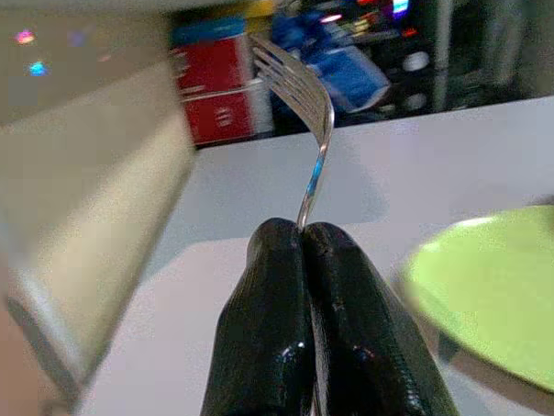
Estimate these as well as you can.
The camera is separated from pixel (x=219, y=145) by 84.0 centimeters.
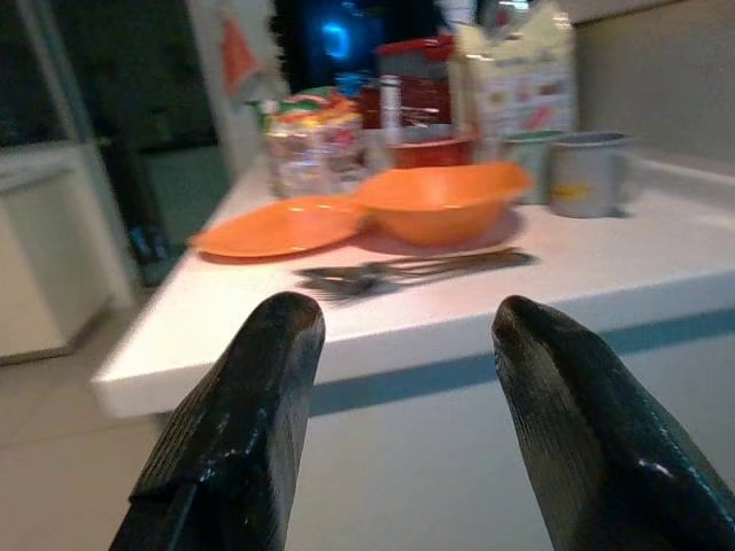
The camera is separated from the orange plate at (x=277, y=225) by 62.4 centimeters.
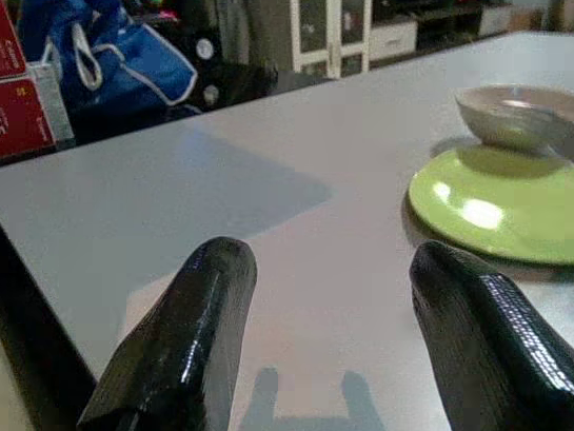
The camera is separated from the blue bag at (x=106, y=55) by 72.1 centimeters.
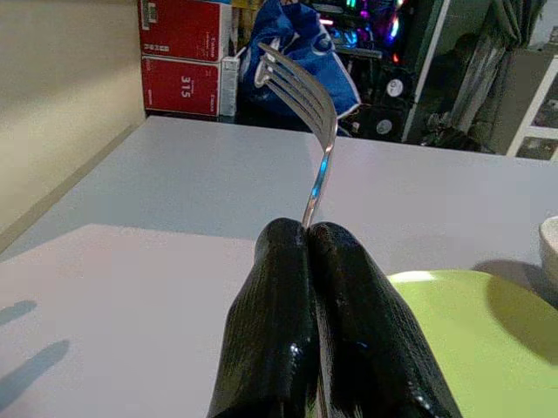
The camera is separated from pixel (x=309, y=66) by 76.4 centimeters.
